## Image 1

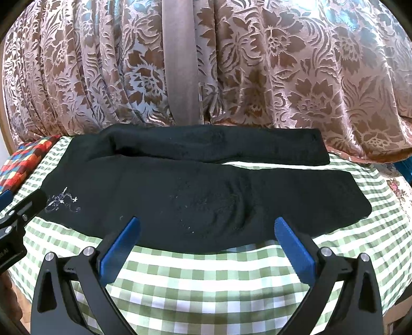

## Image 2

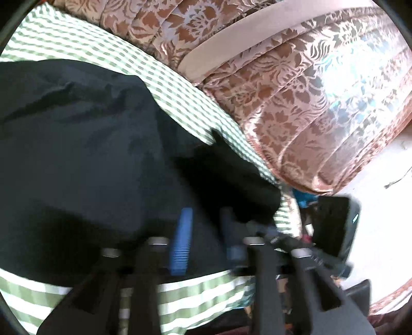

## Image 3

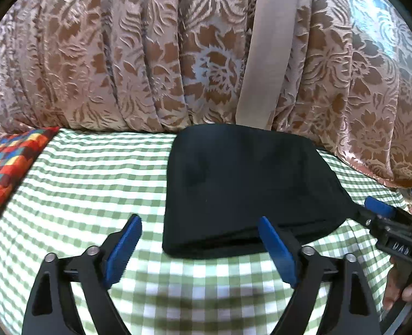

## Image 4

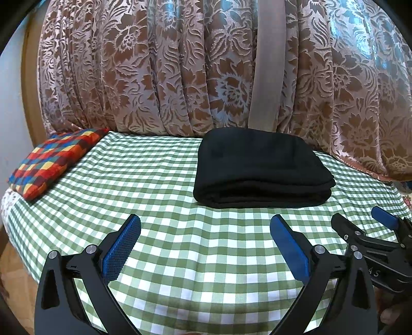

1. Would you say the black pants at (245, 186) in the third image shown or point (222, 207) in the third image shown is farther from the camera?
the black pants at (245, 186) in the third image shown
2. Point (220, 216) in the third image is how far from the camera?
approximately 0.166 metres
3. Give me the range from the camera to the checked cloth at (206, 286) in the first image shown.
approximately 0.159 metres
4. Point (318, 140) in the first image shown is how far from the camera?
approximately 0.381 metres
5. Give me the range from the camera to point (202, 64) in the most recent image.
approximately 0.370 metres
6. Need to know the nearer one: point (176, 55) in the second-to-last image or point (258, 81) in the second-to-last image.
point (176, 55) in the second-to-last image
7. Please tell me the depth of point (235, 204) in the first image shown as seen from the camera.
approximately 0.248 metres
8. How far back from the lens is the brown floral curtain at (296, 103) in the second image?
approximately 0.472 metres
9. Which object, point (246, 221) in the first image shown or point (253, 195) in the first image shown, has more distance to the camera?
point (253, 195) in the first image shown
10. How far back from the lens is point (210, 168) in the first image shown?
approximately 0.308 metres
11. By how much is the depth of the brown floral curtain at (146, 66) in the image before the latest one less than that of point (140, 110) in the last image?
0.199 metres
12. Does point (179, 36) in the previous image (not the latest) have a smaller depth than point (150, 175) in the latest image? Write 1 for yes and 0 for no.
1
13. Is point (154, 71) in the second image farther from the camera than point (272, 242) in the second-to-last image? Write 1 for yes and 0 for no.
1
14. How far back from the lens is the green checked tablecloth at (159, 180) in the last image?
approximately 0.348 metres
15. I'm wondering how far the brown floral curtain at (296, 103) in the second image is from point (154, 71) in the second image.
approximately 0.483 metres
